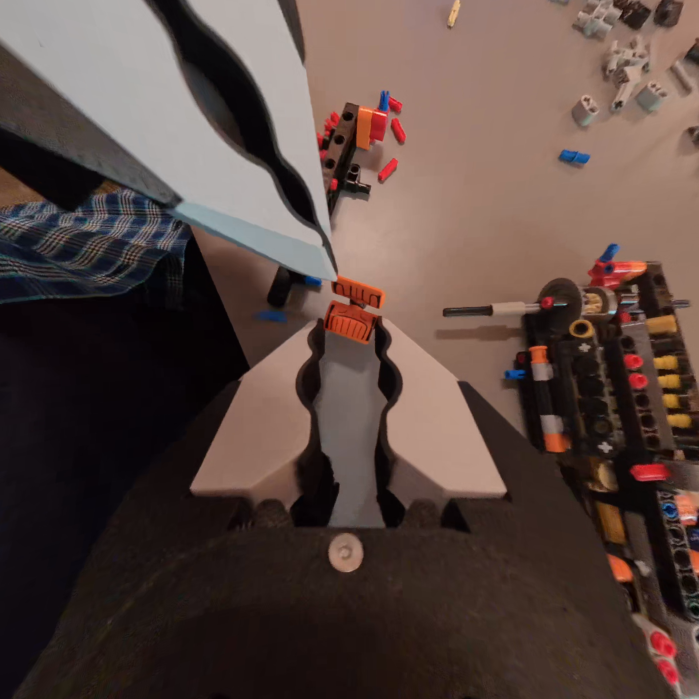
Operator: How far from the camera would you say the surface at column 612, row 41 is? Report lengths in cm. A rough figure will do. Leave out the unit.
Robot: 20
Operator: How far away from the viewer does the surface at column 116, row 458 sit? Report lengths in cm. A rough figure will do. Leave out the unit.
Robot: 14
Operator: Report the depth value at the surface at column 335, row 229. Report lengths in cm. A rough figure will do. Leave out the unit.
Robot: 17
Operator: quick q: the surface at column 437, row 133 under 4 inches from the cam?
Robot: Nope
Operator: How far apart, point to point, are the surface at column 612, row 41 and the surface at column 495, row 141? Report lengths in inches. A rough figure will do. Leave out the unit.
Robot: 5
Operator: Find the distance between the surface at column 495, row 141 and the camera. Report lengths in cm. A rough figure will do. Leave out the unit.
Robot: 19
